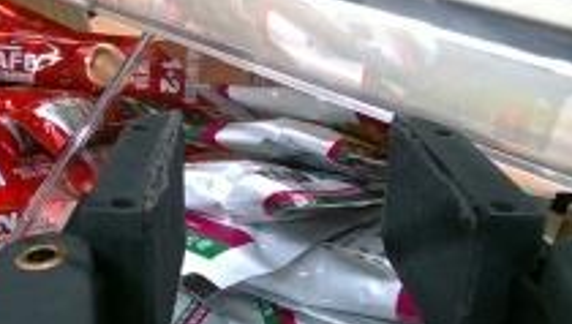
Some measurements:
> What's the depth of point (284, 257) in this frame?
14 cm
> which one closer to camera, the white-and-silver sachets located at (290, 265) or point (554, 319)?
point (554, 319)
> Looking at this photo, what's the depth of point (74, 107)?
17 cm
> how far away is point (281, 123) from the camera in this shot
16 cm
